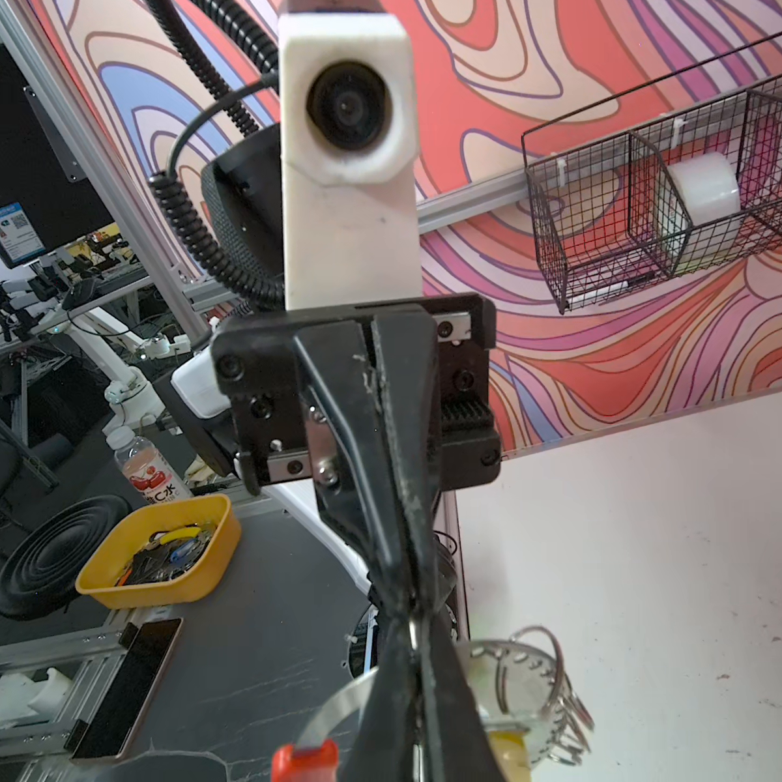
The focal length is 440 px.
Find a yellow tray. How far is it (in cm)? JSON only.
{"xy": [208, 509], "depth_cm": 76.1}
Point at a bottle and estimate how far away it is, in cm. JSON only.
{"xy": [147, 470], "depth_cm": 79.0}
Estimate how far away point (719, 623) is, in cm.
44.5
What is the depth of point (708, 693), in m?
0.405
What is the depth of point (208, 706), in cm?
54.1
